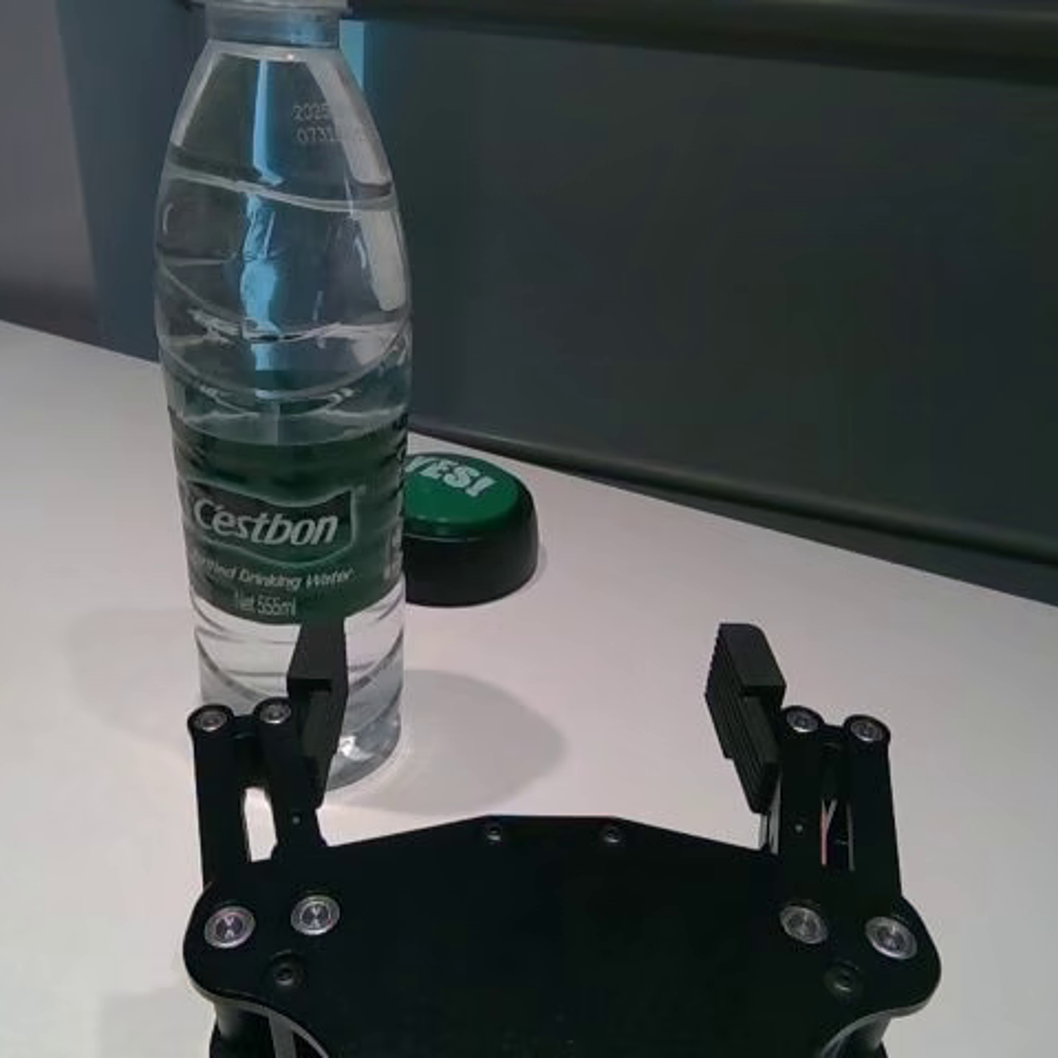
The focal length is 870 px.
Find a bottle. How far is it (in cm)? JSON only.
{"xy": [278, 243], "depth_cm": 16.8}
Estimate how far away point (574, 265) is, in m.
0.696
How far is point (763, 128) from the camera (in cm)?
59.8
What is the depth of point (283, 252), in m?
0.168
